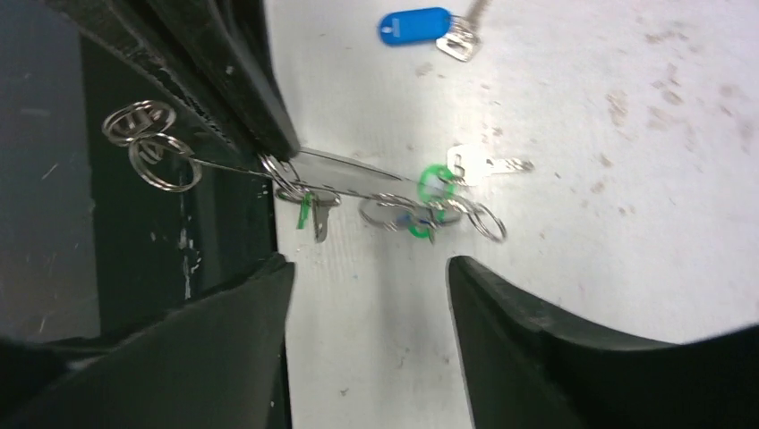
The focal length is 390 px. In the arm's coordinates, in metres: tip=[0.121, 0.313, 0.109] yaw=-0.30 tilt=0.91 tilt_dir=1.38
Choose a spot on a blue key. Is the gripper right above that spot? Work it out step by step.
Blue key: pixel (422, 24)
Spot straight below the gripper: (393, 245)
Gap right in the image ≈ 0.019 m
Gap up in the image ≈ 0.144 m
Image right, in the arm's axes = (cos(yaw), sin(yaw)) = (cos(-0.30), sin(-0.30)) = (0.955, -0.296)
Image up, in the arm's axes = (-sin(yaw), cos(yaw)) = (0.296, 0.955)
Move = gap right · image right + gap up · image up = 0.019 · (0.955, -0.296) + 0.144 · (0.296, 0.955) = (0.061, 0.132) m
Target = tip + move = (0.121, 0.313) + (0.061, 0.132) = (0.182, 0.445) m
Length of the move = √(0.061² + 0.132²) = 0.145 m
Lined up (within 0.02 m)? 0.145 ≥ 0.02, so no
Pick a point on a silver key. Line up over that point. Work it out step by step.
Silver key: pixel (473, 165)
Spot straight below the gripper: (393, 245)
Gap right in the image ≈ 0.051 m
Gap up in the image ≈ 0.052 m
Image right, in the arm's axes = (cos(yaw), sin(yaw)) = (cos(-0.30), sin(-0.30)) = (0.955, -0.296)
Image up, in the arm's axes = (-sin(yaw), cos(yaw)) = (0.296, 0.955)
Move = gap right · image right + gap up · image up = 0.051 · (0.955, -0.296) + 0.052 · (0.296, 0.955) = (0.064, 0.035) m
Target = tip + move = (0.121, 0.313) + (0.064, 0.035) = (0.185, 0.348) m
Length of the move = √(0.064² + 0.035²) = 0.073 m
Lined up to begin with (within 0.02 m)? 0.073 ≥ 0.02, so no
